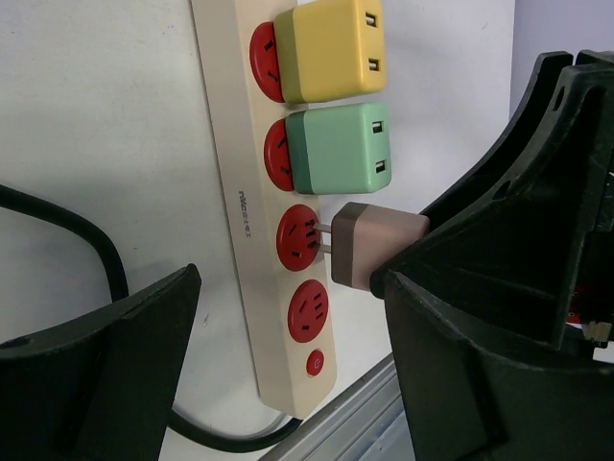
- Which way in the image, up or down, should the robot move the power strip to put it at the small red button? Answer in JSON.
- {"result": "down"}
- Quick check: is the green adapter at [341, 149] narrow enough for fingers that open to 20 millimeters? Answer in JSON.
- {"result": false}
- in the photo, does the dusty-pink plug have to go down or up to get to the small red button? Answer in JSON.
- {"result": "down"}
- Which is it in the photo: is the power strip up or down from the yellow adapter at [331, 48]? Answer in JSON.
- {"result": "down"}
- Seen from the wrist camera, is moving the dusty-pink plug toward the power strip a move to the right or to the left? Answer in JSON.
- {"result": "left"}
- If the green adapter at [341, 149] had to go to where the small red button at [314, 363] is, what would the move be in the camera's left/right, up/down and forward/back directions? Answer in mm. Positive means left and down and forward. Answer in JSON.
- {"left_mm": 11, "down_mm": 117, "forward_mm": 54}
